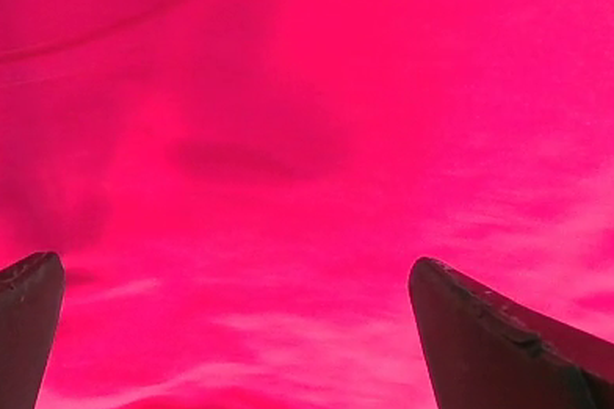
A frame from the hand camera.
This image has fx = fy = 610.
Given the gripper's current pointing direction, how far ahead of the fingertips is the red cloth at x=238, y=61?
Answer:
32 mm
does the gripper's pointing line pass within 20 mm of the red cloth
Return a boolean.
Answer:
False
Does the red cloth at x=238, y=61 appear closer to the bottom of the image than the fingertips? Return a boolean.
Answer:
False
